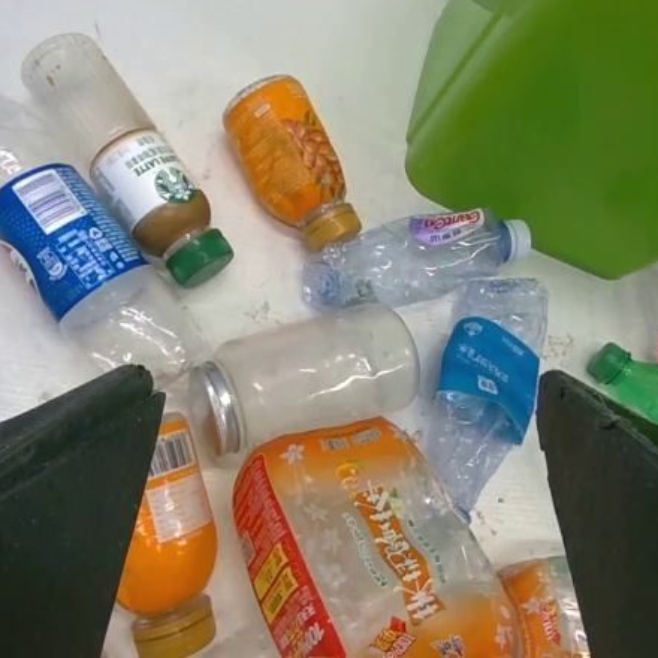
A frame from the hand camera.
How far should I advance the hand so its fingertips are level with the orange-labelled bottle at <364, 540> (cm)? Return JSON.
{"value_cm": 2.9}
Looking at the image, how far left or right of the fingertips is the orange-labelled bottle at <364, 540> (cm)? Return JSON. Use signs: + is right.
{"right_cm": 0.4}
